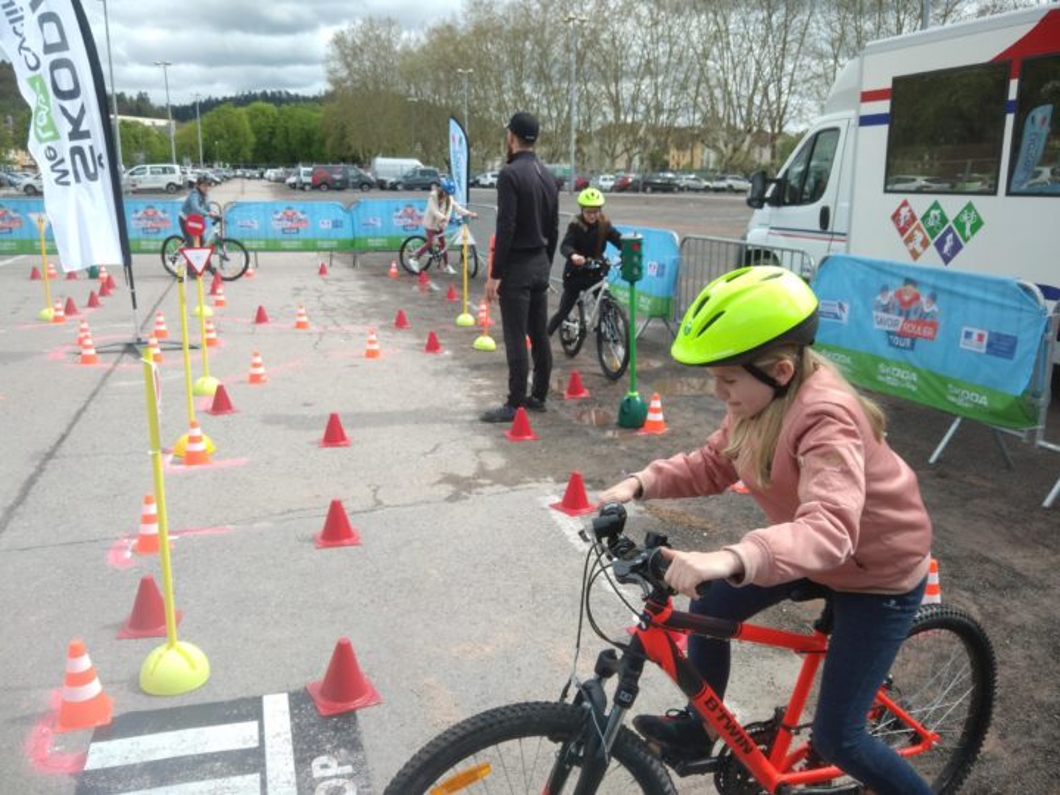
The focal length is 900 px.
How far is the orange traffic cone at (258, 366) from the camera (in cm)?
888.3
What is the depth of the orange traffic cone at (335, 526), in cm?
506.2
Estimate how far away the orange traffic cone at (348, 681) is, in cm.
351.0
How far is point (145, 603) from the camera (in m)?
4.11
